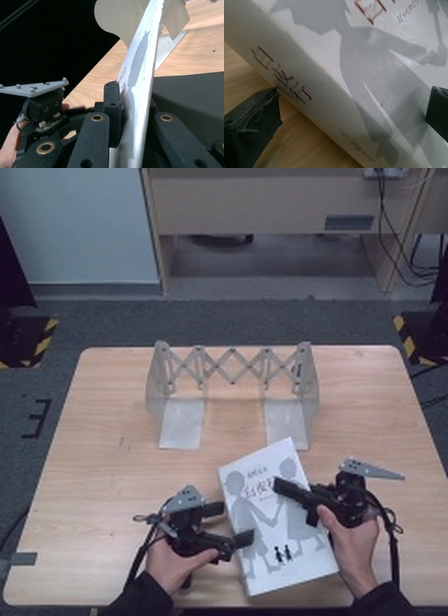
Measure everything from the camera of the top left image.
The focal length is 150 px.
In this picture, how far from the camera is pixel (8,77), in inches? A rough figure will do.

40 inches

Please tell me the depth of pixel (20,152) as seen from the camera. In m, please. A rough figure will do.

0.18 metres

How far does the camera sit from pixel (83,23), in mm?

1153 millimetres

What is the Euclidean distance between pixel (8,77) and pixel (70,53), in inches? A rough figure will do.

18 inches

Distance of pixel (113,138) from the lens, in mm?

79 millimetres

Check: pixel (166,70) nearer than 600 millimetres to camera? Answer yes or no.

Yes

